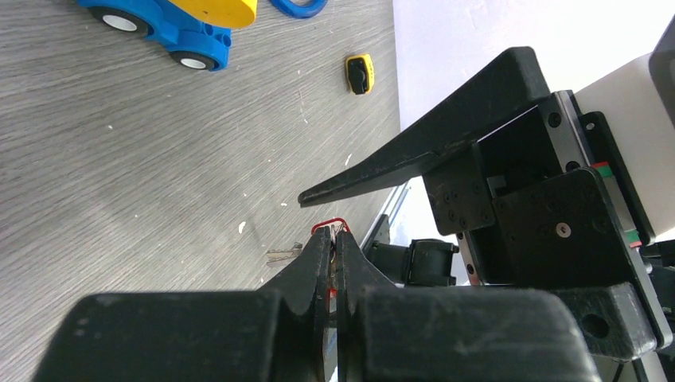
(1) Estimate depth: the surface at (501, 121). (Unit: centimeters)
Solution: 13.0 cm.
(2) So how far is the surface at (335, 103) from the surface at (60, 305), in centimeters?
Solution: 34.8 cm.
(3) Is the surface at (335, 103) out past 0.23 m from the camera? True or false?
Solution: True.
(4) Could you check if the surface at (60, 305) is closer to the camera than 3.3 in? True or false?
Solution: False.
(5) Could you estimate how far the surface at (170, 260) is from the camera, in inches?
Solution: 9.0 in.
